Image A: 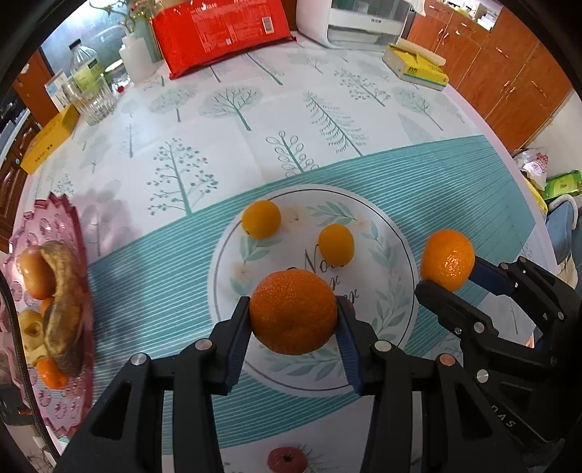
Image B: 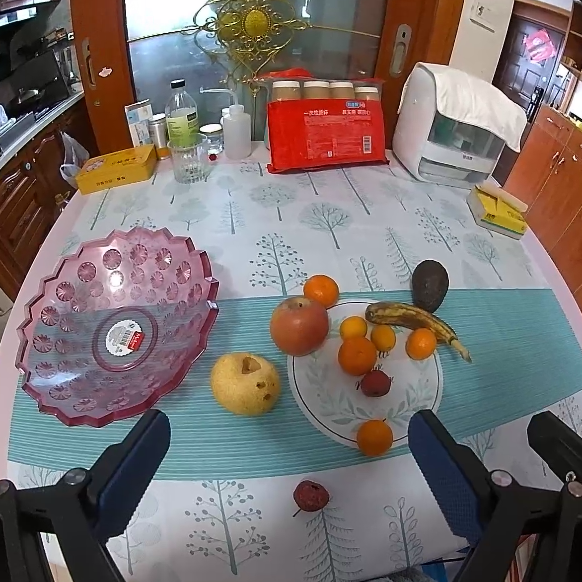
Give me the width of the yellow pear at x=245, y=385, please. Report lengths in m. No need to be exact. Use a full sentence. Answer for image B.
The span of the yellow pear at x=245, y=385 from edge to edge is 0.07 m.

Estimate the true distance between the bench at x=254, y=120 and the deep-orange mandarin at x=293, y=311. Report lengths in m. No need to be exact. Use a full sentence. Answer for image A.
The bench at x=254, y=120 and the deep-orange mandarin at x=293, y=311 are 0.26 m apart.

